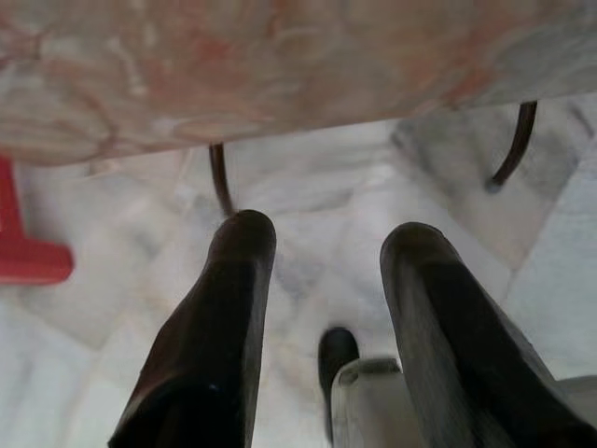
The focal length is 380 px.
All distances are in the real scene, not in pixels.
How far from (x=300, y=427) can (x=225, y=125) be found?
0.51 m

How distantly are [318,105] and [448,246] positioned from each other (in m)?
0.32

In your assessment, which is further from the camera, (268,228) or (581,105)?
(581,105)

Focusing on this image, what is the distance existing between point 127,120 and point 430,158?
1.665 ft

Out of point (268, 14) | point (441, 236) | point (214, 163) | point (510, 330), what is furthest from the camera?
point (214, 163)

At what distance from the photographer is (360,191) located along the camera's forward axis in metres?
0.67

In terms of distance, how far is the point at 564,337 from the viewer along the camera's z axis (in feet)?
2.09

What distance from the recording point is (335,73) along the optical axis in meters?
0.33

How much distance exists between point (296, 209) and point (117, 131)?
0.34m

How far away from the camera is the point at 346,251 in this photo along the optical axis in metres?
0.66

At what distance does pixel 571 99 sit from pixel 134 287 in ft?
2.81

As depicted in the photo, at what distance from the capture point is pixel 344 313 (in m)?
0.65

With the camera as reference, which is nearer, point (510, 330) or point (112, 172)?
point (510, 330)

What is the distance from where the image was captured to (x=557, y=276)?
0.65m

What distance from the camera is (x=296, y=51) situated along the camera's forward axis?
0.29 metres

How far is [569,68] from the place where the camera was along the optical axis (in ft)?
1.21

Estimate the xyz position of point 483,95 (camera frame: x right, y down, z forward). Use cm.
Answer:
(20.1, -14.2, 40.5)

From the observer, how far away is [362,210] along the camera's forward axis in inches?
26.29

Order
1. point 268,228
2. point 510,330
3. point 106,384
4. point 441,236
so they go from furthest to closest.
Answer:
point 106,384, point 268,228, point 441,236, point 510,330

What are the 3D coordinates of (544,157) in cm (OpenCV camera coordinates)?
(44.0, -12.5, 66.8)

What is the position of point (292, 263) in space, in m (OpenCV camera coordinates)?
(-0.012, 0.065, 0.662)

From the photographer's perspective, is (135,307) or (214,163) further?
(135,307)

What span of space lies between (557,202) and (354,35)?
0.57m
